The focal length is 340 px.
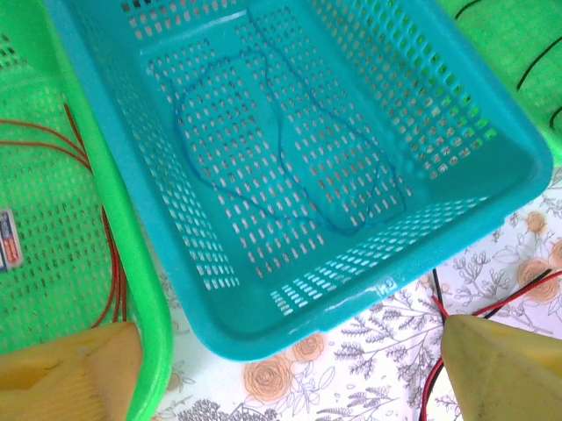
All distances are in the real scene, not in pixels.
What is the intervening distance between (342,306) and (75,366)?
0.151 metres

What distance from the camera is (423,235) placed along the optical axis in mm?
227

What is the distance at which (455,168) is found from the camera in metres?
0.291

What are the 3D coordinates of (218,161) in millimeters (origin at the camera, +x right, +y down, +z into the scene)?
(-63, -47, 328)

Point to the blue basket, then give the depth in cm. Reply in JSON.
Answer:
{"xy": [369, 263], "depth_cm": 22.7}

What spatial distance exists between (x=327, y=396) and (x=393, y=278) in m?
0.138

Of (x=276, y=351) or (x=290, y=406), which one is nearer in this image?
(x=276, y=351)

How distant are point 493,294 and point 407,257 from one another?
0.525 ft

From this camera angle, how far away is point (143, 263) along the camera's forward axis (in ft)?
0.675

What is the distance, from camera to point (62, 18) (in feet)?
0.795

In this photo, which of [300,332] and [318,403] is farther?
[318,403]

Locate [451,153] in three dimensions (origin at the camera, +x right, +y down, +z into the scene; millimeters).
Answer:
(143, -50, 290)

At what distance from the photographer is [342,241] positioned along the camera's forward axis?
0.312 meters

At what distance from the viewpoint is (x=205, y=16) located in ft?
1.184

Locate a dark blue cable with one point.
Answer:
(290,175)

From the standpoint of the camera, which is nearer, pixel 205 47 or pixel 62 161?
pixel 62 161

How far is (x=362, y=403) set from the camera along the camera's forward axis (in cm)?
27.8

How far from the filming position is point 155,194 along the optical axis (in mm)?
216

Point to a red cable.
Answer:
(113, 256)

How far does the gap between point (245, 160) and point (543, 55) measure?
356 millimetres
